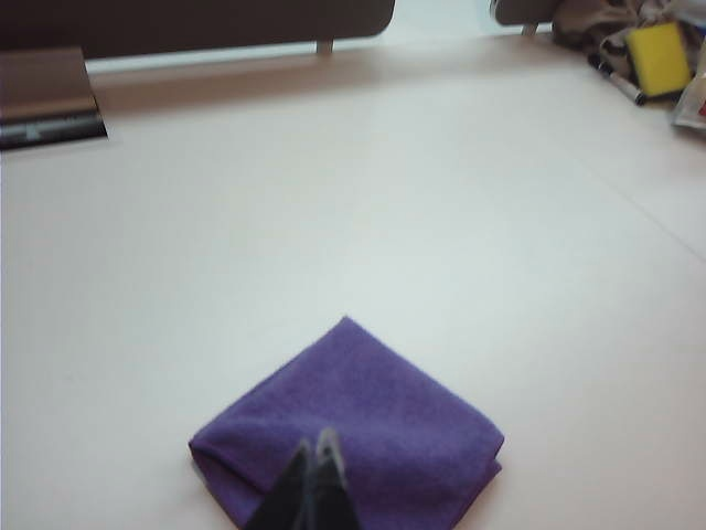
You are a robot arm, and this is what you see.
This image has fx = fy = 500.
1. Which is at less depth: the cloth at (353, 426) or the spot at (186, 261)?
the cloth at (353, 426)
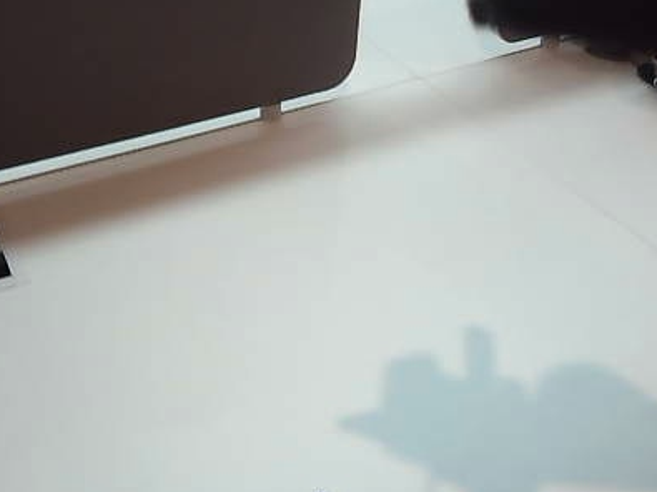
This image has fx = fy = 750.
2. Which is at less depth: the spot at (343, 93) or the spot at (290, 210)?
the spot at (290, 210)
